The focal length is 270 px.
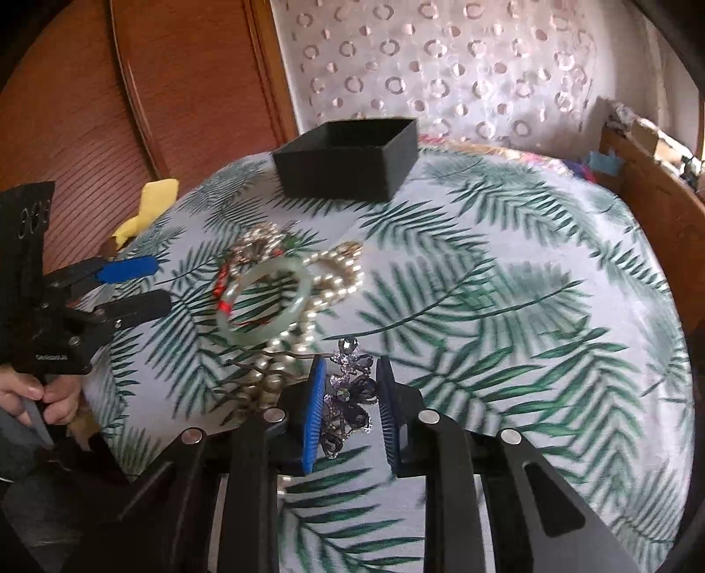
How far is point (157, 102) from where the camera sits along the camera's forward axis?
1.895ft

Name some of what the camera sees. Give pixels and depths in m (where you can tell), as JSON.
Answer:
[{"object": "black box", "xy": [353, 159], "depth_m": 0.220}, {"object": "purple flower brooch", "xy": [348, 397], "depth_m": 0.117}, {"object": "pearl necklace", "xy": [309, 318]}]

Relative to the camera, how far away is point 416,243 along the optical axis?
198 millimetres

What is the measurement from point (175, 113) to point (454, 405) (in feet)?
3.773

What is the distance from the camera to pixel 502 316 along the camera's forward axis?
144 mm

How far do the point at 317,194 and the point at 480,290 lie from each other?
190mm

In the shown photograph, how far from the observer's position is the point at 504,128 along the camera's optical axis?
56.98 inches

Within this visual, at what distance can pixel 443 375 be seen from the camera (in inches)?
5.06

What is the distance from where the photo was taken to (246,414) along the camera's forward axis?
130 mm

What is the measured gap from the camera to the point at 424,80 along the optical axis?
4.668 feet

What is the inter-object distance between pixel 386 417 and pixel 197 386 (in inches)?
4.91

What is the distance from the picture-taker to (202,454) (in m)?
0.059

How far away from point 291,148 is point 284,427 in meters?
0.289

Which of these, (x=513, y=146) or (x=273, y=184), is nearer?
(x=273, y=184)

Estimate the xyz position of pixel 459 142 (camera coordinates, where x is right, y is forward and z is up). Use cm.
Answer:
(54.3, 112.5, 77.6)

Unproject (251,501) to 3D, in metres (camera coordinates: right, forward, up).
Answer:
(-0.023, 0.047, -0.048)

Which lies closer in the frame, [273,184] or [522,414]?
[522,414]

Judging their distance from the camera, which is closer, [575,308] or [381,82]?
[575,308]
